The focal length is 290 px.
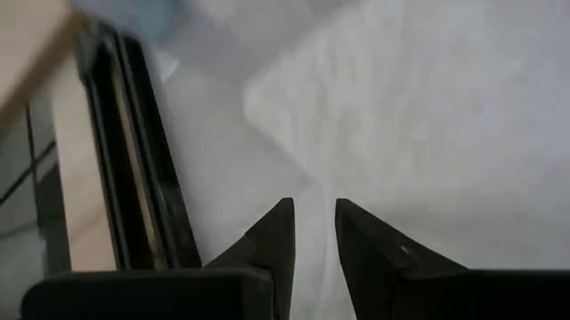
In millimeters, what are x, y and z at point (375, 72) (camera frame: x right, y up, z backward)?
(52, 54, -171)

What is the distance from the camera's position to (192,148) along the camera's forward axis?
0.803ft

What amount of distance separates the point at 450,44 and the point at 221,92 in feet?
0.538

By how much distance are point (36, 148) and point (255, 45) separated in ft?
1.299

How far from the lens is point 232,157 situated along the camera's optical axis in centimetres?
22.1

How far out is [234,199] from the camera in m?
0.215

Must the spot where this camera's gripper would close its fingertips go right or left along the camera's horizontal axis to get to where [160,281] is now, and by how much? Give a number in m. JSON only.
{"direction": "left", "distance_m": 0.026}

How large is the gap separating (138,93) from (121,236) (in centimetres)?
13.1

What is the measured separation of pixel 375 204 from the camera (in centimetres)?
16.2

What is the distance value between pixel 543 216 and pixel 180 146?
0.246 metres

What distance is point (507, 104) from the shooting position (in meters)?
0.136

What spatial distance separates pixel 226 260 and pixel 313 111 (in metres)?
0.142

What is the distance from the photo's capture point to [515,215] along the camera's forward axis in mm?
129

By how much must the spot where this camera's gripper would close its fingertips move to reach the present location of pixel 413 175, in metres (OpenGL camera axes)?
(0.057, 0.012, -0.044)

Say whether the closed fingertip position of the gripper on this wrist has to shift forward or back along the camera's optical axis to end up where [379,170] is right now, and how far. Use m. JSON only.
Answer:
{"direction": "forward", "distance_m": 0.053}

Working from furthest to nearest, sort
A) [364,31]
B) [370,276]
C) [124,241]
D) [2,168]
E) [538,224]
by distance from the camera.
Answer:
1. [2,168]
2. [124,241]
3. [364,31]
4. [538,224]
5. [370,276]

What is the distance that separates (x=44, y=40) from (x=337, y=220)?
0.472 metres

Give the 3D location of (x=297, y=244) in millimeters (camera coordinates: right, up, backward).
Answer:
(6, -52, -184)

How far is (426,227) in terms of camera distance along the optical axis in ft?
0.484

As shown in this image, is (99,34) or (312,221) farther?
(99,34)

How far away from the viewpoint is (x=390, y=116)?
0.164 m

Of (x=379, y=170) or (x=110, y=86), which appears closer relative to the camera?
(x=379, y=170)

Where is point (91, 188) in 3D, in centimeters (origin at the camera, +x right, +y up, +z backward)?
(-20.6, -2.8, -30.0)

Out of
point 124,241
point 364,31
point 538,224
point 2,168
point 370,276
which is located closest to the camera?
point 370,276

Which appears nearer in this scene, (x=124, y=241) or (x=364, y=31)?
(x=364, y=31)

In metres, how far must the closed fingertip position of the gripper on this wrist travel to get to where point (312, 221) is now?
0.073

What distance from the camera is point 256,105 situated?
0.216 metres
